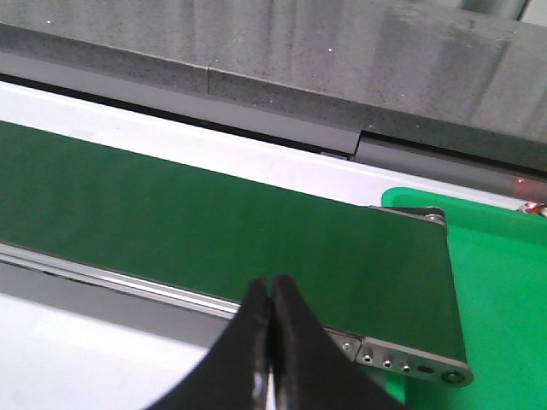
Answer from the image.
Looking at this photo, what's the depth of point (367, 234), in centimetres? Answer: Approx. 39.0 cm.
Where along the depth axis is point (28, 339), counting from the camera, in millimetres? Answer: Approx. 341 mm.
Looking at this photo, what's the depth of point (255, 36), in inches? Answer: Approx. 26.4 in.
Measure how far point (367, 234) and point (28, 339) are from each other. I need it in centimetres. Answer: Approx. 29.9 cm.
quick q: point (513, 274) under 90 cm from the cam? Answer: Yes.
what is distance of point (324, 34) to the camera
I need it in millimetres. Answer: Approx. 721 mm.
